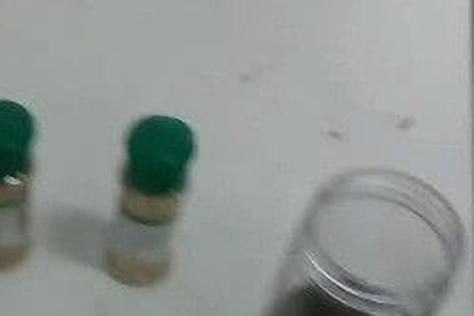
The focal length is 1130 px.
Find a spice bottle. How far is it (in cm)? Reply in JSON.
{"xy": [160, 145], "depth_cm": 55.8}
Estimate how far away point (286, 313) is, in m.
0.47
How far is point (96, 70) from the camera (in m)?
0.73
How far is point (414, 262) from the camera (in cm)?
44.1
